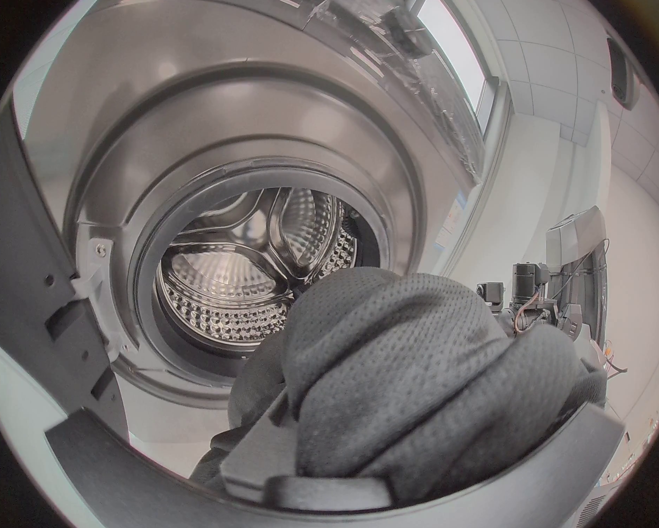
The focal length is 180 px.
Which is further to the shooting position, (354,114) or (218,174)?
(354,114)

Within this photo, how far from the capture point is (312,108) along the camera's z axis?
11.7cm

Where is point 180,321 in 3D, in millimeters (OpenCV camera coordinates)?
(-211, 81, 205)

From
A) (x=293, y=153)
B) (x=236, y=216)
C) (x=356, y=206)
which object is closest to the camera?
(x=293, y=153)

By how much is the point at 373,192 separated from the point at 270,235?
325 millimetres

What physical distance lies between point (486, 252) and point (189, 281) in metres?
2.503

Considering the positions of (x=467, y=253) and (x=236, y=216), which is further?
(x=467, y=253)

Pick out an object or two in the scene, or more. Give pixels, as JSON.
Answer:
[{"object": "open door", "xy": [37, 278]}]

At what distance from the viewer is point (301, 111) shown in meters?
0.115

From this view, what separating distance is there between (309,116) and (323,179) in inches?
2.14

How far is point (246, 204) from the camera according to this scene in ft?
1.237

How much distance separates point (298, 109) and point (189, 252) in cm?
41.7

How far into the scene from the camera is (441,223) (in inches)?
10.93

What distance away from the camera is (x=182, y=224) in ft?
0.361

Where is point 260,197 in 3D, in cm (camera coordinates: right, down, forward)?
(-15.8, -15.3, 38.7)

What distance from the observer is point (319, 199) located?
49.1cm

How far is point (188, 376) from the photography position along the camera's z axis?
6.92 inches

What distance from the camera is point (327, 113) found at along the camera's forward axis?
0.407ft
